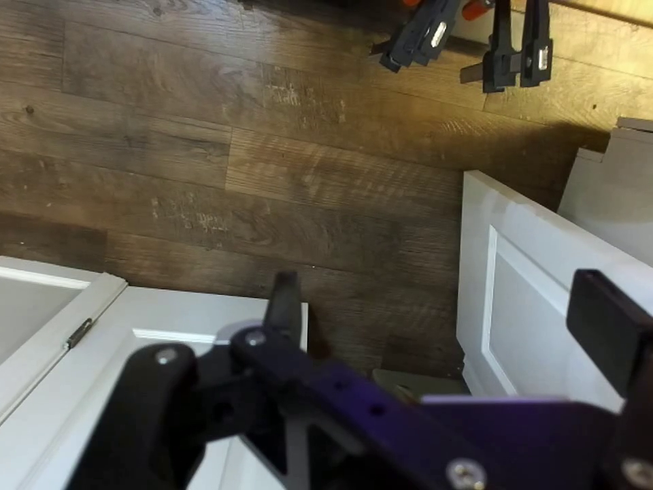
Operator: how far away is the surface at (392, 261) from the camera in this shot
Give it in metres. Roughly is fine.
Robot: ~1.25 metres.
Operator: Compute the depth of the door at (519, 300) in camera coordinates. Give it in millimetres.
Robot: ~887 millimetres.
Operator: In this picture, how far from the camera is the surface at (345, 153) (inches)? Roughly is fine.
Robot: ~46 inches.
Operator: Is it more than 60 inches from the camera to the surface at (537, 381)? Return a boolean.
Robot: False
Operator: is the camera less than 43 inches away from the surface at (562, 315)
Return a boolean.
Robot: True
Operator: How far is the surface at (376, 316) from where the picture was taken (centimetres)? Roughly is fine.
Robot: ~130 centimetres.
